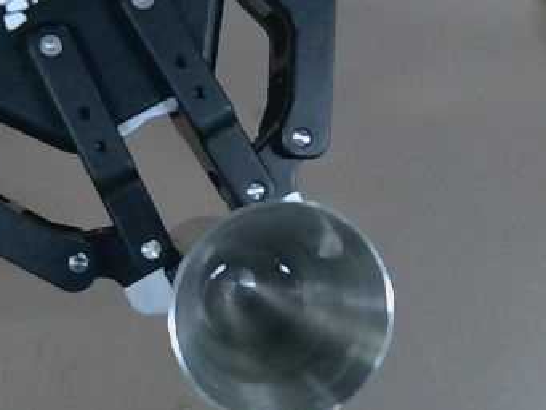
(1) how far away is the jigger at column 279, row 309 from pixel column 247, row 405
Give it in meters.
Solution: Estimated: 0.033 m.
(2) Find the depth of the jigger at column 279, row 309. Give it in meters.
Solution: Depth: 0.180 m.
(3) I'd like the distance from the camera to pixel column 122, row 197. Give it in meters.
Solution: Roughly 0.184 m.
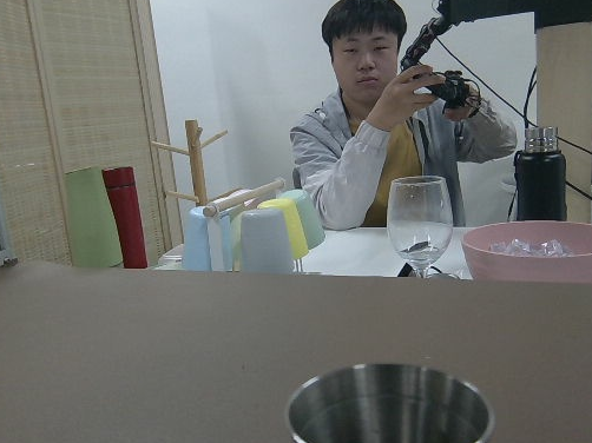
(4) how far away is pixel column 113, row 364 from pixel column 507, row 407
Give it in meters.
Solution: Estimated: 0.293 m.
(5) Find the depth of pixel column 113, row 364. Give it in meters.
Solution: Depth: 0.436 m.
(6) I'd like the distance from the camera to pixel column 381, row 174. Give it in meters.
Solution: Roughly 1.355 m.
